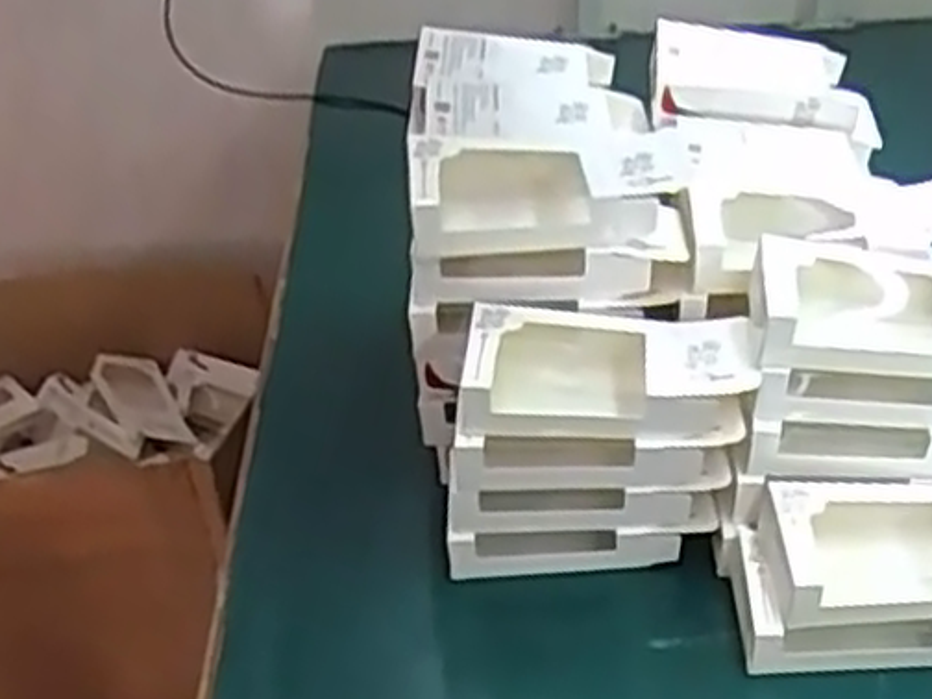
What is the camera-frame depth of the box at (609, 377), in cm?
83.4
